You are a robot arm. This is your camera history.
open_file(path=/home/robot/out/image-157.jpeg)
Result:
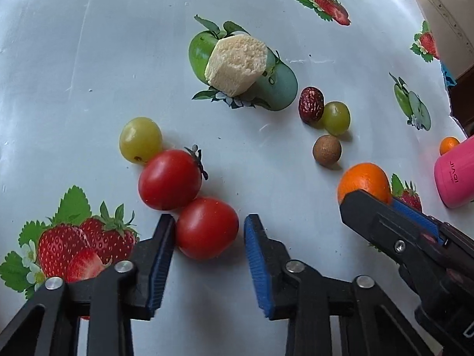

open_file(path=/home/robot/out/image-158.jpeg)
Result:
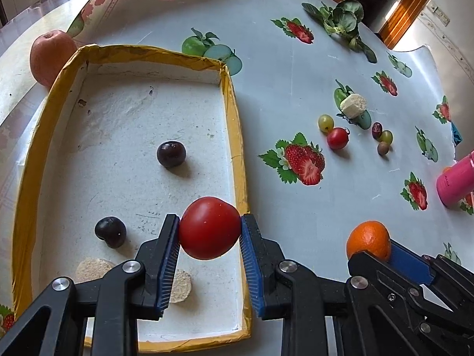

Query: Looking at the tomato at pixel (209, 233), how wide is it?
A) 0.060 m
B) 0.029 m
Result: B
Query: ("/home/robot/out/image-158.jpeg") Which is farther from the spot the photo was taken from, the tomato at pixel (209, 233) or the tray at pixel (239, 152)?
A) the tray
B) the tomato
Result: A
